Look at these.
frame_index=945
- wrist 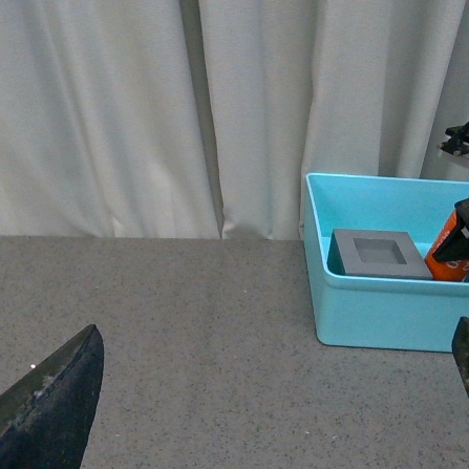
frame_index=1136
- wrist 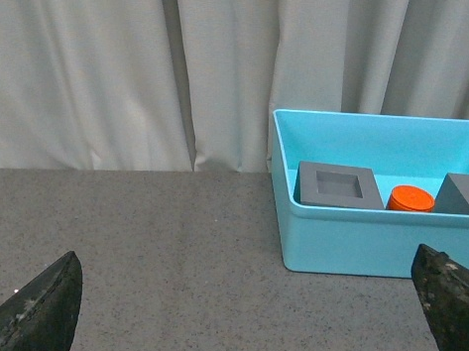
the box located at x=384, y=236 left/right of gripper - Right.
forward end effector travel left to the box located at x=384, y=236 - 0.252 metres.
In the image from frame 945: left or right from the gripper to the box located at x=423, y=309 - Right.
